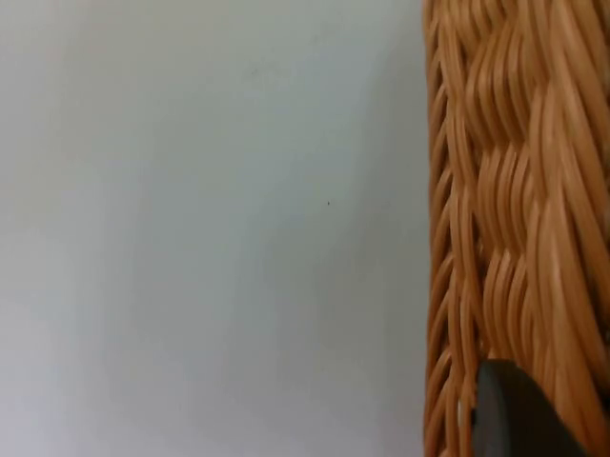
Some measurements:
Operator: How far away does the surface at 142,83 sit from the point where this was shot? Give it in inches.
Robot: The depth is 10.8 inches.
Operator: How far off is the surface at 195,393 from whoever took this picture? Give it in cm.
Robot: 27.3 centimeters from the camera.
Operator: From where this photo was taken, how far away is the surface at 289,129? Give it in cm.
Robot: Somewhere near 30.9 centimeters.
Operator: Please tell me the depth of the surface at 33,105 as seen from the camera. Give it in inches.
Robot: It's about 9.8 inches away.
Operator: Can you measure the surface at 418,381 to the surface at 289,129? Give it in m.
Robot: 0.159 meters or so.
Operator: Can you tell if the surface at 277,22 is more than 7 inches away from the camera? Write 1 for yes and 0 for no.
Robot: 1
